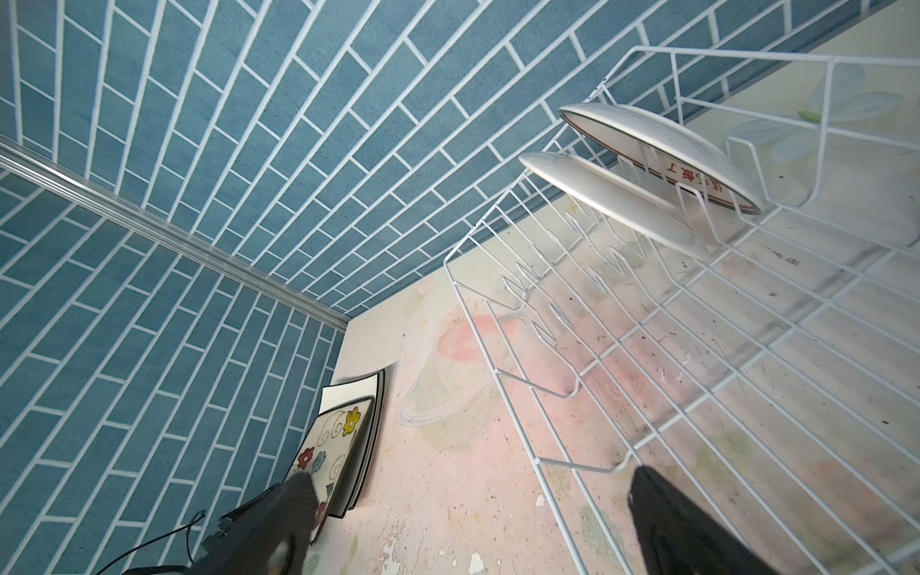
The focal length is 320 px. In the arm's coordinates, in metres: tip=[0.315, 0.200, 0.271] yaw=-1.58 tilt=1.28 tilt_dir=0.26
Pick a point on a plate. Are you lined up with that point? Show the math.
Plate: pixel (634, 132)
Spot straight below the gripper: (698, 553)
Offset right in the picture ≈ 0.093 m (measured parallel to the ground, though from here the point appears left of the landing spot)
Offset up in the picture ≈ 0.217 m
Picture right, in the arm's axes = (cos(yaw), sin(yaw)) = (cos(-1.58), sin(-1.58)) = (-0.009, -1.000)
Picture up, in the arm's axes = (-sin(yaw), cos(yaw)) = (1.000, -0.009)
Move = offset right × picture right + offset up × picture up = 0.093 × (-0.009, -1.000) + 0.217 × (1.000, -0.009) = (0.216, -0.095) m
Goal = tip + move = (0.315, 0.200) + (0.216, -0.095) = (0.531, 0.105) m
Distance to move = √(0.216² + (-0.095)²) = 0.236 m
Lined up (within 0.02 m)? 0.236 ≥ 0.02, so no
